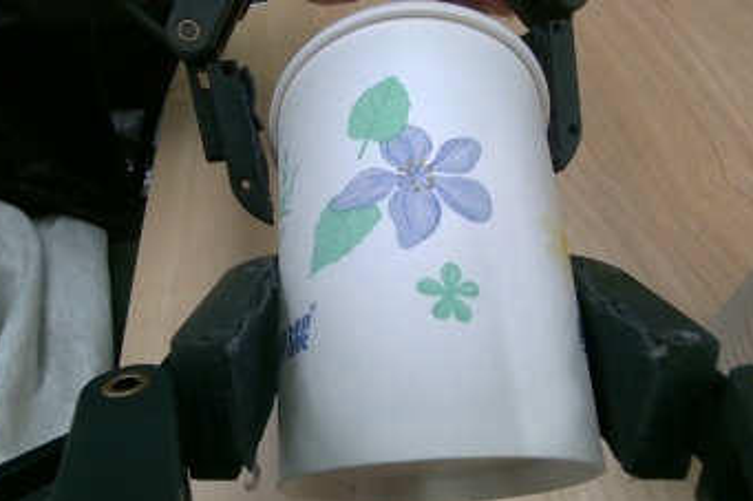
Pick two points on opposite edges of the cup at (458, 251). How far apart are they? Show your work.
Real size ≈ 5.2 cm
Opposite edges: (280, 256), (567, 248)
Size in pixels = √((567 − 280)² + (256 − 248)²) = 287 px
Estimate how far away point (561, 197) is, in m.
0.239
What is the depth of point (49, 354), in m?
0.239
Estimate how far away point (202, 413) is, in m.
0.068
